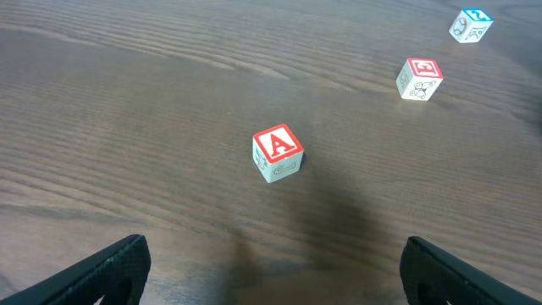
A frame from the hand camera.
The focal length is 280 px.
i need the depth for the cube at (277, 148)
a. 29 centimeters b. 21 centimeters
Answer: b
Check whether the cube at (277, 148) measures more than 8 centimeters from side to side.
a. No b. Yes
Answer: a
